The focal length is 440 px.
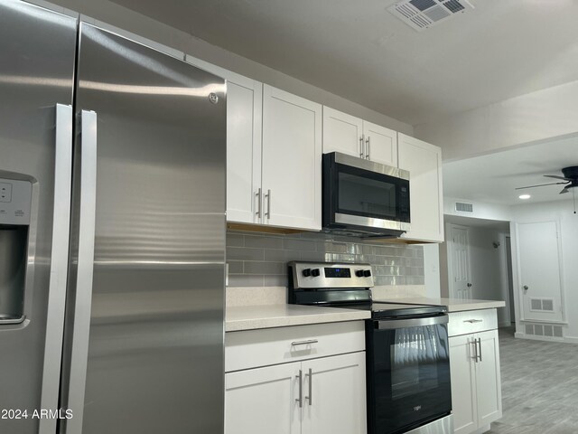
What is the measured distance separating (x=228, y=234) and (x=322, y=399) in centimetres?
102

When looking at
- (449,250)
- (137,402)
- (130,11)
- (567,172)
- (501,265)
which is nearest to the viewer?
(137,402)

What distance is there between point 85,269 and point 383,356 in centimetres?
162

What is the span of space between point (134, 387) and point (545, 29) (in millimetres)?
2595

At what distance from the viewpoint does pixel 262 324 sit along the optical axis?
178 centimetres

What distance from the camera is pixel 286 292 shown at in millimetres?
2723

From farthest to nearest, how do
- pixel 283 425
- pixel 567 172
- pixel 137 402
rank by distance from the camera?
1. pixel 567 172
2. pixel 283 425
3. pixel 137 402

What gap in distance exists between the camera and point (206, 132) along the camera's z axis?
1.47 m

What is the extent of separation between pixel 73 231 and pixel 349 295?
2.12 m

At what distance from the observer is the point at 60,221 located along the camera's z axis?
1072mm

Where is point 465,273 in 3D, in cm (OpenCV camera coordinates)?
(358, 115, 891)

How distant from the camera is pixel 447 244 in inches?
331

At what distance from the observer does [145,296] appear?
125cm

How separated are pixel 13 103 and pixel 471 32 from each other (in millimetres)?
2245

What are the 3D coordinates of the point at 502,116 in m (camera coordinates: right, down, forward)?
(1.63, -0.77, 3.35)

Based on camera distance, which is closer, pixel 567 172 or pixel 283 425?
pixel 283 425

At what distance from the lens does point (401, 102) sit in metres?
3.38

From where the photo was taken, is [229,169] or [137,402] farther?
[229,169]

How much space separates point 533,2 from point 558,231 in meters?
6.87

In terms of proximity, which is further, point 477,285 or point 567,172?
point 477,285

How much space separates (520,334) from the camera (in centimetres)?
816

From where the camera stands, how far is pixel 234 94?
219 centimetres

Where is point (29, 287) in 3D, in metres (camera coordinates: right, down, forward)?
(-0.61, 0.17, 1.03)
